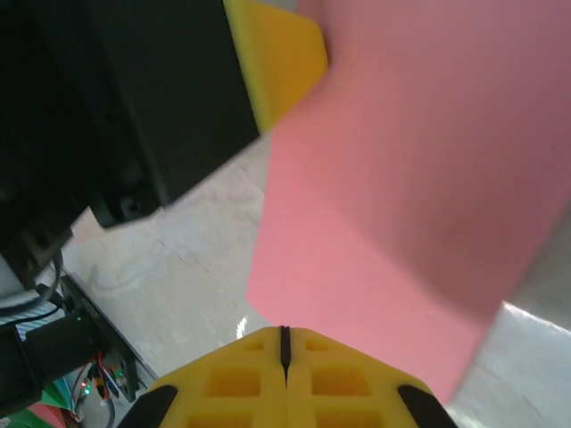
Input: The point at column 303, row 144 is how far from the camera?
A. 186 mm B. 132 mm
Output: B.
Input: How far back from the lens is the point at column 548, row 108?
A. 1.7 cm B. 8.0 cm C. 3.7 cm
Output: B.
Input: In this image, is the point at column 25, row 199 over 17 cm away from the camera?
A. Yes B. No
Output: B.
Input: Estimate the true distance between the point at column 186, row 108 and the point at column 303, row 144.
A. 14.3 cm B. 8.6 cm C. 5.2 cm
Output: C.
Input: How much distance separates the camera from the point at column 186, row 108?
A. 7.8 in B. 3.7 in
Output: B.
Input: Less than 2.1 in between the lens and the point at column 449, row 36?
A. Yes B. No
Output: B.
